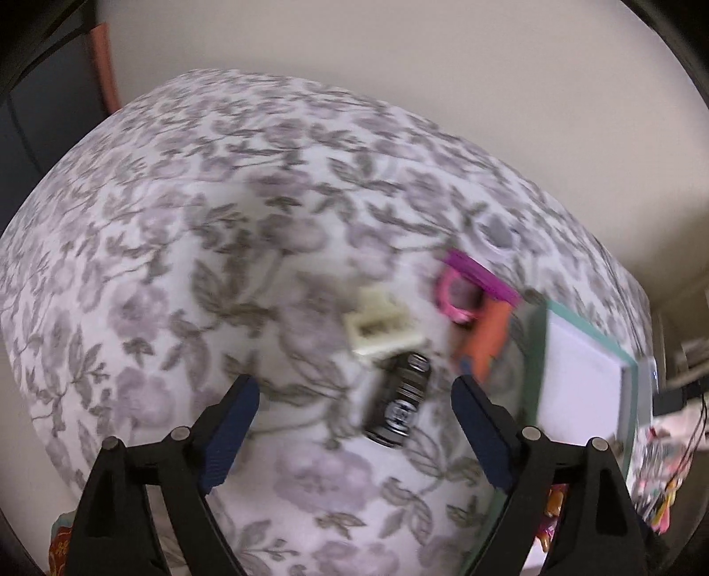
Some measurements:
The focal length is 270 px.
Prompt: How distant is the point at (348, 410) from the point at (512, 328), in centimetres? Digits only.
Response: 18

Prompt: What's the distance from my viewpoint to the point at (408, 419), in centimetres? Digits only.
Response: 16

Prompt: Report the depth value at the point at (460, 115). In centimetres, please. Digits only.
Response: 35

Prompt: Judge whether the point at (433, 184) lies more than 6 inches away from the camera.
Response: Yes.

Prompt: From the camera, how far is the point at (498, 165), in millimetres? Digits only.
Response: 352

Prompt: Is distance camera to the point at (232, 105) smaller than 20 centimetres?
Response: No.

